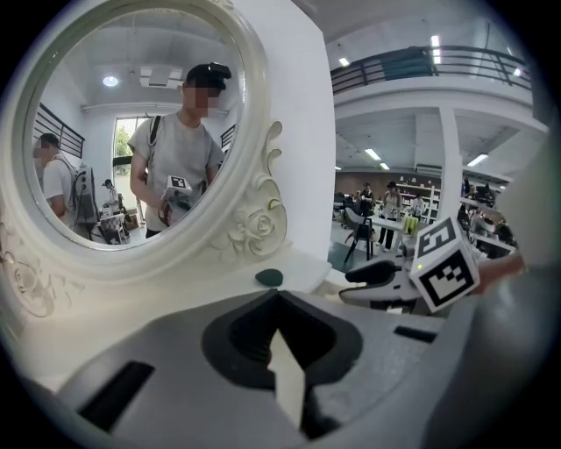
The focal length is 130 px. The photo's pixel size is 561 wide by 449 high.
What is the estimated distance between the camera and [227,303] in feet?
0.235

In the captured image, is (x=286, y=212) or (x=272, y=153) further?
(x=286, y=212)

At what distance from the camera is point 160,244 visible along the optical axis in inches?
6.31

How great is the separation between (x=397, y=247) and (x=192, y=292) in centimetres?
335.3

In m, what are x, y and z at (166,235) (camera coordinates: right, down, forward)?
(-0.177, 0.019, 0.172)

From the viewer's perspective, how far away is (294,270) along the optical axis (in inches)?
11.07

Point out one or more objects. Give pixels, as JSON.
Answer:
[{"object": "big oval mirror", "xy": [264, 132]}]

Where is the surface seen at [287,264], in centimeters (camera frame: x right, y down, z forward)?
(2.2, 9.7, 30.5)

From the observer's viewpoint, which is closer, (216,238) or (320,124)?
(216,238)

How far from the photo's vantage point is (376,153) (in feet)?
11.015

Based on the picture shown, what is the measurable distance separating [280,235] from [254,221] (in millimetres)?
93

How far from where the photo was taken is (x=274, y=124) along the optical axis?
0.241m

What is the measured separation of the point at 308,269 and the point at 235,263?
0.523 feet

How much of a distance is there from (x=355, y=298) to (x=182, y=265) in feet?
0.931

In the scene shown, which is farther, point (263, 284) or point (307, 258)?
point (307, 258)

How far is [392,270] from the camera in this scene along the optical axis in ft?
0.541

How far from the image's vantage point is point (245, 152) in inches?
8.59

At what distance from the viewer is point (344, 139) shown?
309.2cm
